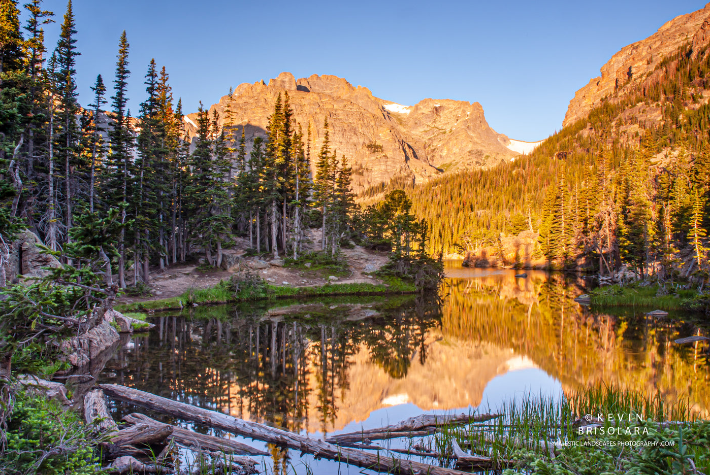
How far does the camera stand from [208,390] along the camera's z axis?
1181 centimetres

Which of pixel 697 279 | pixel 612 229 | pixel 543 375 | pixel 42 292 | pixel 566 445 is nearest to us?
pixel 42 292

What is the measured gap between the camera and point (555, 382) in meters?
13.6

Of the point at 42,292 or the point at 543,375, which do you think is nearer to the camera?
the point at 42,292

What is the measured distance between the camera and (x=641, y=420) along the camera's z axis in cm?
708

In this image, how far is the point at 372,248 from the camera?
189 ft

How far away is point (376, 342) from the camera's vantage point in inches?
753

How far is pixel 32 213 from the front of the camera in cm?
2225

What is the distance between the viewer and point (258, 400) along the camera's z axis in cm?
1113

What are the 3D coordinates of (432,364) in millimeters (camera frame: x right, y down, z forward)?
(3378, 5506, 16050)

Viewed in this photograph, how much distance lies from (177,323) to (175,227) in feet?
64.7

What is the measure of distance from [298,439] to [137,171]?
27466 millimetres

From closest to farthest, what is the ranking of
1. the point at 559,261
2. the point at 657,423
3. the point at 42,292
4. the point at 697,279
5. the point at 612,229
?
the point at 657,423, the point at 42,292, the point at 697,279, the point at 612,229, the point at 559,261

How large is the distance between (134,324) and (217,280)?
502 inches

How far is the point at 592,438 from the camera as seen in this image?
18.1ft

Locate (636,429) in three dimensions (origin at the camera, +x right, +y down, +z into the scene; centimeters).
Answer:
(364, 248, 479)

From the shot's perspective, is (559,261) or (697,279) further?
(559,261)

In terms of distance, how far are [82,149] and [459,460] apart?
95.7 ft

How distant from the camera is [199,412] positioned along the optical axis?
8.96 meters

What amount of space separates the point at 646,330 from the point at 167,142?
134 ft

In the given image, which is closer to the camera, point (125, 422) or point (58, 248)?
point (125, 422)

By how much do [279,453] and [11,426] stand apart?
14.9ft

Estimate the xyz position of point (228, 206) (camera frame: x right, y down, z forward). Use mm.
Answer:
(-13844, -3424, 40316)
